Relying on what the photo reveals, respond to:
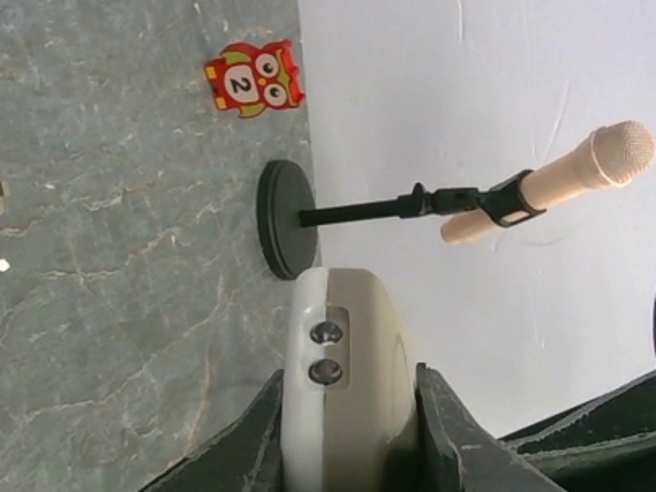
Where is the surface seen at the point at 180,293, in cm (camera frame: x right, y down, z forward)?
(-10.3, 3.4, 49.6)

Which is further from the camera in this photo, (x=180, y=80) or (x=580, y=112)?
(x=580, y=112)

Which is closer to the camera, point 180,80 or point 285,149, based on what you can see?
point 180,80

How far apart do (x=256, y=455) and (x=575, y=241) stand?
72.2cm

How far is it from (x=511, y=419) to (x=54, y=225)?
1.942 feet

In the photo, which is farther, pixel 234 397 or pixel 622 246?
pixel 622 246

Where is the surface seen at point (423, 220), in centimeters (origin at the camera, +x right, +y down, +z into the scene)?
(11.2, -2.8, 81.2)

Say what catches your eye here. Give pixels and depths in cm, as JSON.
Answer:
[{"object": "white remote control", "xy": [350, 369], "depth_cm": 10.5}]

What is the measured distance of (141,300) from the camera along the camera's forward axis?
0.45m

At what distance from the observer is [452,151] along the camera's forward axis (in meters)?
0.80

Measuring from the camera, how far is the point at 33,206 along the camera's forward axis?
0.37 m

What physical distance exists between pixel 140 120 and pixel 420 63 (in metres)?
0.42

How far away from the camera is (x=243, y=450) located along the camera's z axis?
0.324ft

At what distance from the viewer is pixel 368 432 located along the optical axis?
99 mm

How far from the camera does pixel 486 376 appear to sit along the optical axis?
802 mm

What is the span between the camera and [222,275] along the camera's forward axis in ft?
1.83

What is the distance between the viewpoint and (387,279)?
2.725 ft

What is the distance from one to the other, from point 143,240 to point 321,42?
1.412ft
